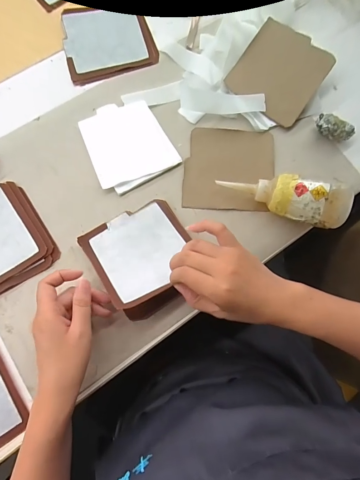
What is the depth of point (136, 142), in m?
0.421
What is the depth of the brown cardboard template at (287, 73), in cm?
44.8
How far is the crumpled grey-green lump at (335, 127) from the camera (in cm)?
43.4
